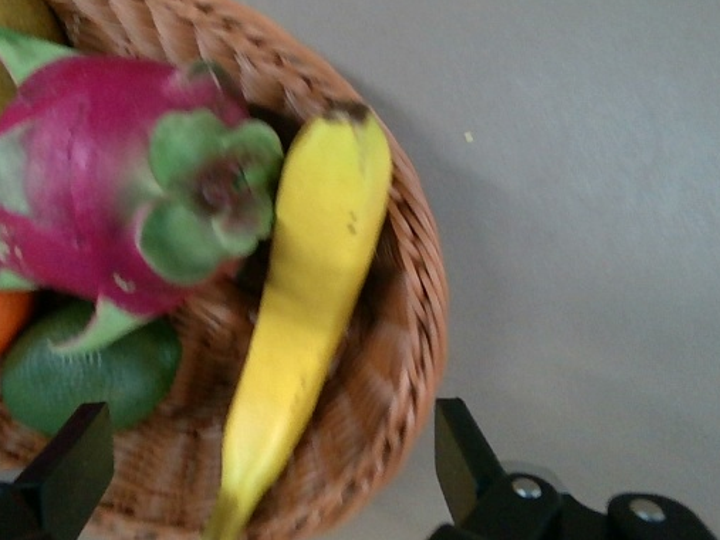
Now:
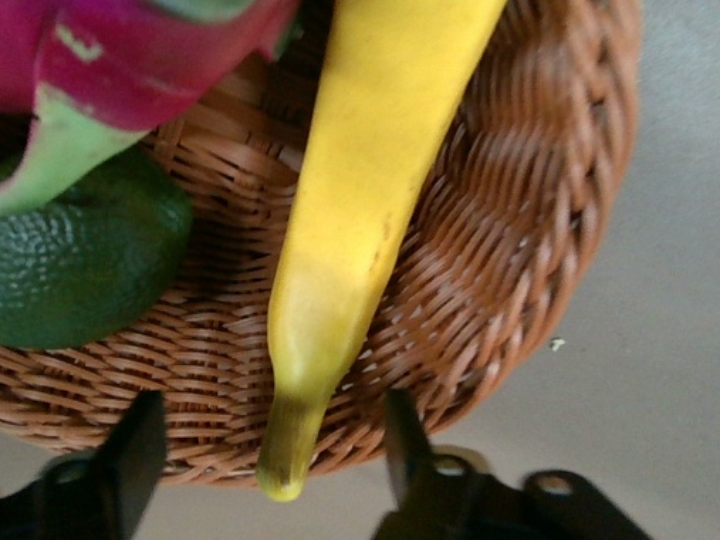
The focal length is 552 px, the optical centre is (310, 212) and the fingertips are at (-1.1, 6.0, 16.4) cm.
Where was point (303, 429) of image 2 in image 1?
[235, 516]
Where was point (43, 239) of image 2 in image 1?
[83, 367]
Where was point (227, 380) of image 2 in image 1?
[193, 476]
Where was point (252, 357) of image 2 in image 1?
[213, 460]
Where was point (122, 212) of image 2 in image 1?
[135, 352]
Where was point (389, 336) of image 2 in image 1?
[307, 453]
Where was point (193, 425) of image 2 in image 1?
[163, 507]
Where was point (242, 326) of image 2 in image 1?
[210, 437]
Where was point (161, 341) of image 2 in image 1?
[150, 442]
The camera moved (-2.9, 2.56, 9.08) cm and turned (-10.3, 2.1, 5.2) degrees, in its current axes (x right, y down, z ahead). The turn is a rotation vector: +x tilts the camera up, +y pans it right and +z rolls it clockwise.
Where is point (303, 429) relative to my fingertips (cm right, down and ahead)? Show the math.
Match in image 1: (235, 516)
Lens distortion: small
Without the rotation = (235, 516) rotated by (10.3, -2.1, -5.2) degrees = (242, 404)
Disparity in x = 242 - 303 = -61 px
Pixels from centre = 242 - 310 = -68 px
Depth = (focal length · move right - pixels from centre · move ahead) / disparity = (552 · (-2.9) - (-68) · 9.08) / (-61) = (-1600.8 - (-617.44)) / (-61) = -983.36 / (-61) = 16.1 cm
Right of the camera = (x - centre x) · depth / focal length = (303 - 310) · 16.1 / 552 = -0.2 cm
Down from the camera = (y - centre y) · depth / focal length = (429 - 212) · 16.1 / 552 = 6.3 cm
From the fingertips = (right, down, depth) - fingertips = (-0.2, 6.3, 16.1) - (-1.1, 6.0, 16.4) = (0.9, 0.3, -0.3) cm
If I closed now, would that point be between the fingertips? yes
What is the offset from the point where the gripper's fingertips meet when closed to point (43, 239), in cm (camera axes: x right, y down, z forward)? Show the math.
Match in image 1: (83, 367)
Lens distortion: small
Without the rotation = (83, 367) rotated by (10.3, -2.1, -5.2) degrees = (78, 286)
Disparity in y = 286 - 239 = 47 px
Pixels from centre = 286 - 212 = 74 px
Depth = (focal length · move down - pixels from centre · move ahead) / disparity = (552 · 2.56 - 74 · 9.08) / 47 = (1413.12 - 671.92) / 47 = 741.2 / 47 = 15.8 cm
Right of the camera = (x - centre x) · depth / focal length = (43 - 310) · 15.8 / 552 = -7.6 cm
Down from the camera = (y - centre y) · depth / focal length = (239 - 212) · 15.8 / 552 = 0.8 cm
From the fingertips = (right, down, depth) - fingertips = (-7.6, 0.8, 15.8) - (-1.1, 6.0, 16.4) = (-6.5, -5.2, -0.6) cm
If I closed now, would that point be between the fingertips? no
